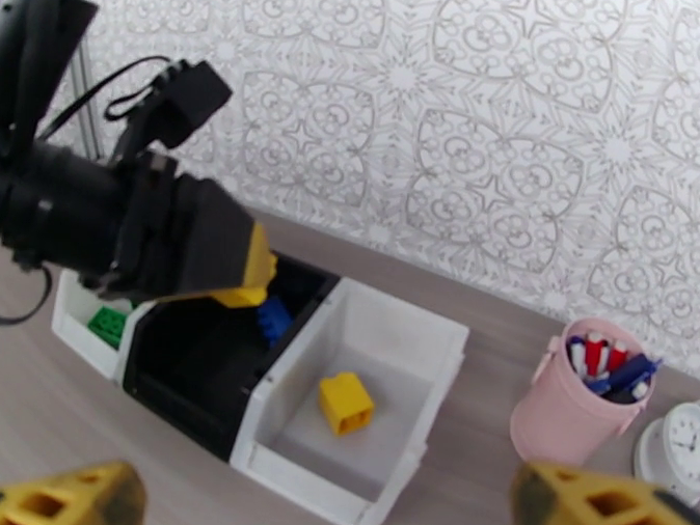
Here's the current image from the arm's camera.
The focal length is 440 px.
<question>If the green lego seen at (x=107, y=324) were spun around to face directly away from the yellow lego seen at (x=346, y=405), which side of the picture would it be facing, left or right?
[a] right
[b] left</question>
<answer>[b]</answer>
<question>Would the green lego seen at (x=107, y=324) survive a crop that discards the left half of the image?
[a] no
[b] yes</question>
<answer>[a]</answer>
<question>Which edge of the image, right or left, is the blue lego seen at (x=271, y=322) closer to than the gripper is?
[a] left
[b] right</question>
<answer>[a]</answer>
